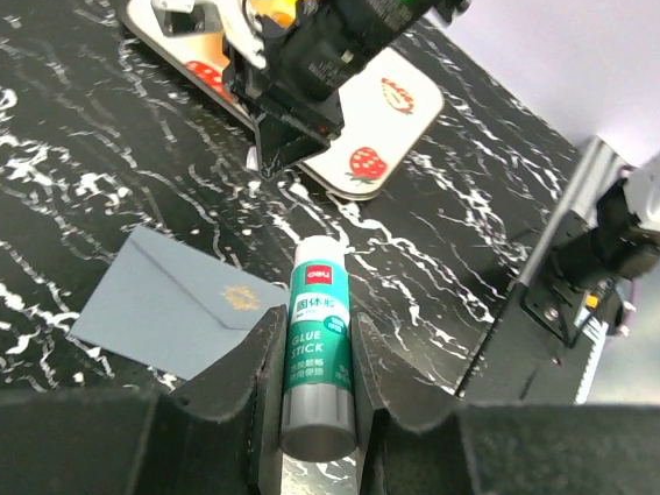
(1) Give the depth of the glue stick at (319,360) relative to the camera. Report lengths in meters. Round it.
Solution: 0.12m.
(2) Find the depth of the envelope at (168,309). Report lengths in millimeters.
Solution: 376mm.
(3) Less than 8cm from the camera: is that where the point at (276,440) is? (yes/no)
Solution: No.
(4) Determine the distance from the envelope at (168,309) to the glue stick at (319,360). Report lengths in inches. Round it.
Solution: 11in.
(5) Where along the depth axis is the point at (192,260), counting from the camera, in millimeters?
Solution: 405mm.
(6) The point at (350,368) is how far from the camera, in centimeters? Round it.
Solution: 12cm.
